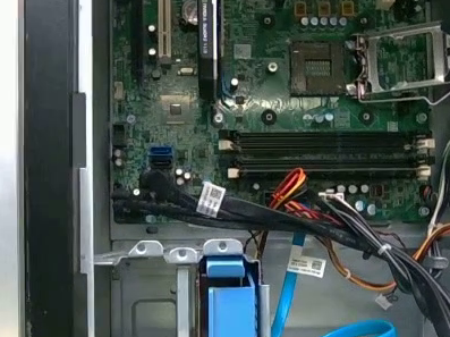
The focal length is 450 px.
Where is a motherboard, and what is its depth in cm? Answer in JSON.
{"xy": [243, 86], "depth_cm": 34.4}
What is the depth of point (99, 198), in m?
0.30
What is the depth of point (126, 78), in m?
0.34
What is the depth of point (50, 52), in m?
0.18
